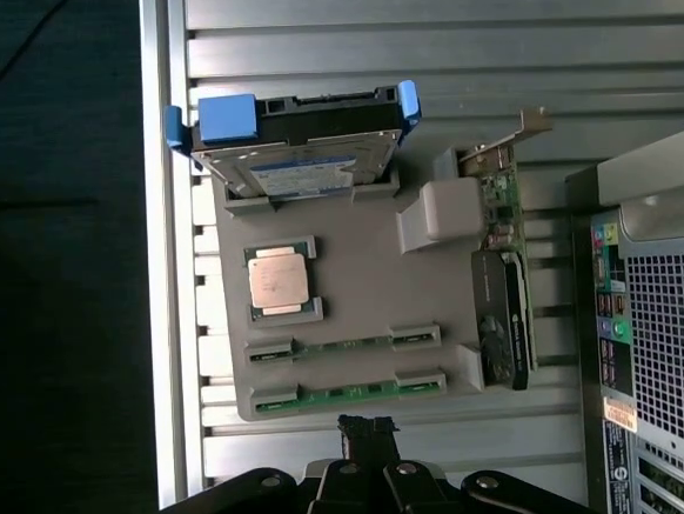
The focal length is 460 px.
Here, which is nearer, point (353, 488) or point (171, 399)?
point (353, 488)

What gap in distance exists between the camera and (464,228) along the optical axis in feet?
0.749

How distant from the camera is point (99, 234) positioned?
1221 mm

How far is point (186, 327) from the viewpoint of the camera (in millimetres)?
367

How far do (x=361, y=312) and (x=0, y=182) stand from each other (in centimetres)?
129.9

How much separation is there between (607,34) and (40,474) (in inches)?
58.80

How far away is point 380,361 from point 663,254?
0.203 m

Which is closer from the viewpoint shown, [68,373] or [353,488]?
[353,488]

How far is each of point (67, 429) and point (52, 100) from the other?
0.878 metres

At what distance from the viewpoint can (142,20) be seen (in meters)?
0.375

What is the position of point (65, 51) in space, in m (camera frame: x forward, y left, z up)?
(1.253, 0.755, 0.561)

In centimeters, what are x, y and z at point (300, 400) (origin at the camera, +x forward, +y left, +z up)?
(34.1, 3.1, -10.6)

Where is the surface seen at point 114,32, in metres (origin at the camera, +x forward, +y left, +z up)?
(1.253, 0.620, 0.612)

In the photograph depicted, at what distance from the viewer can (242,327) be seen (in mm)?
360

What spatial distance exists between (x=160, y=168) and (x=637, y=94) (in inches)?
15.71

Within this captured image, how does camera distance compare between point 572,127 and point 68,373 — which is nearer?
point 572,127

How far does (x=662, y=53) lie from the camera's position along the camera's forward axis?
38.4 cm

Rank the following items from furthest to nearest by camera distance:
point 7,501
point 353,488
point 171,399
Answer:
point 7,501 → point 171,399 → point 353,488

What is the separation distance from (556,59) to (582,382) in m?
0.265

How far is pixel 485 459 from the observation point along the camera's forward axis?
0.369 metres

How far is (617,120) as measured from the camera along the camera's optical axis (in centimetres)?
38.2

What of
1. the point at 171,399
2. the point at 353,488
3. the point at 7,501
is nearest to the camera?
the point at 353,488

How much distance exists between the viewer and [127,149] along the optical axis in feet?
4.047
